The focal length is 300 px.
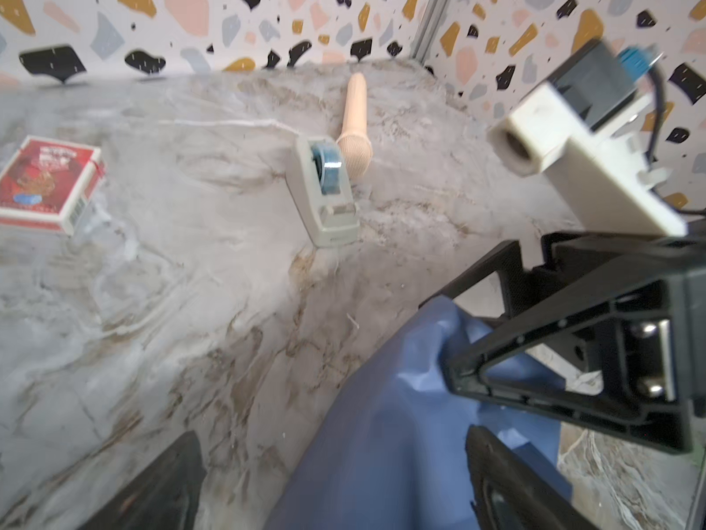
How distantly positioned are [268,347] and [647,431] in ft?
0.737

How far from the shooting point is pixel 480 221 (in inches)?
16.94

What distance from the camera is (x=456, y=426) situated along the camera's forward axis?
119mm

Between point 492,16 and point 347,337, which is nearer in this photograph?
point 347,337

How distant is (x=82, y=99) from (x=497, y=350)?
477mm

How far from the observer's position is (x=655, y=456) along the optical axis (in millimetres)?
306

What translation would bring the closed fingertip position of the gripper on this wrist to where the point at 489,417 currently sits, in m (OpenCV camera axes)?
(0.064, 0.005, 0.035)

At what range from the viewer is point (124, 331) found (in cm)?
21.8

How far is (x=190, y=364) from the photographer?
22.0 centimetres

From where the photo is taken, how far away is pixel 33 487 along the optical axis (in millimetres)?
159

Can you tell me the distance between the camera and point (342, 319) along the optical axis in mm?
282

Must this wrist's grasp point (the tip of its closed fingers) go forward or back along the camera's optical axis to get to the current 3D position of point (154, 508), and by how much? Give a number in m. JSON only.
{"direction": "back", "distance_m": 0.026}

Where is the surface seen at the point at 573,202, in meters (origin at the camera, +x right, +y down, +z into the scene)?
(0.115, -0.030, 0.164)

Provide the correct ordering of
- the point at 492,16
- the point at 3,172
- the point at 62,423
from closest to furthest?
the point at 62,423 < the point at 3,172 < the point at 492,16

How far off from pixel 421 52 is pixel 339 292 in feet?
2.136

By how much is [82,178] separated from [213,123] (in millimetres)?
166

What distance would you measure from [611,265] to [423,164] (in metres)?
0.374

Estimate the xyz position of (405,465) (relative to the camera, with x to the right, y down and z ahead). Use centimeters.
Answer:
(2.0, 7.1, 11.0)

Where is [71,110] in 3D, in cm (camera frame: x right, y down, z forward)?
(-31.5, -16.1, 32.1)

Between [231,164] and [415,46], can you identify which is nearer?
[231,164]

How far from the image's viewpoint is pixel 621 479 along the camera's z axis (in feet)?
0.920

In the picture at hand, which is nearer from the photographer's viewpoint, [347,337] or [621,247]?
[621,247]

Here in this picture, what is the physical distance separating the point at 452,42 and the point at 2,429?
0.857 m

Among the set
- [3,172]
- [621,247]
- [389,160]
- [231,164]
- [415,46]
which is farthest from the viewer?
[415,46]

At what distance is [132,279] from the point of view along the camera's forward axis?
241 millimetres

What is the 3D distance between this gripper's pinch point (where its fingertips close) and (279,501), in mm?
145

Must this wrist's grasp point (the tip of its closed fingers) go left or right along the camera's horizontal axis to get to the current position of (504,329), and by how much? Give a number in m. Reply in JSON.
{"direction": "right", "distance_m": 0.068}
